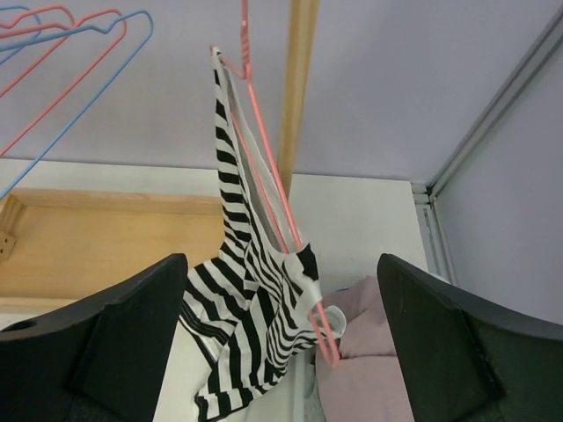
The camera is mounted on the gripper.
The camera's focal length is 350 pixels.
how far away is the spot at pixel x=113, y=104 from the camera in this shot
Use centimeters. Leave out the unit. 64.4
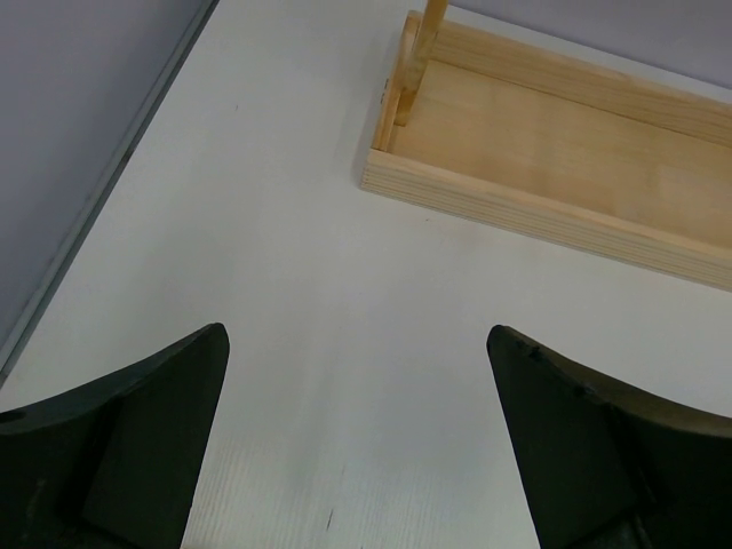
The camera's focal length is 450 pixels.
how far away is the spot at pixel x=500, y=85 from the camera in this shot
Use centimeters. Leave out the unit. 57.0
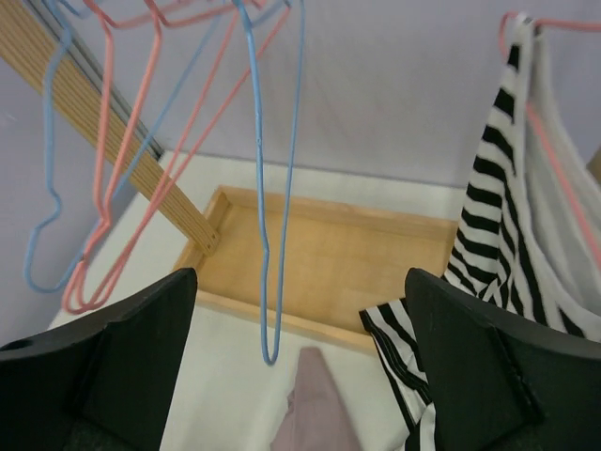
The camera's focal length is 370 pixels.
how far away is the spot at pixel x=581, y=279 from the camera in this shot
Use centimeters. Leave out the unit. 23.7
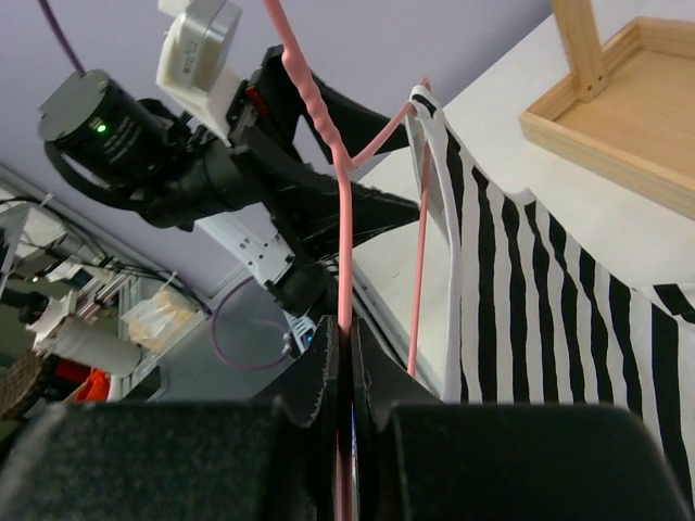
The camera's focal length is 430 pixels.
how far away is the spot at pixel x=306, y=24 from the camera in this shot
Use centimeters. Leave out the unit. 73.9
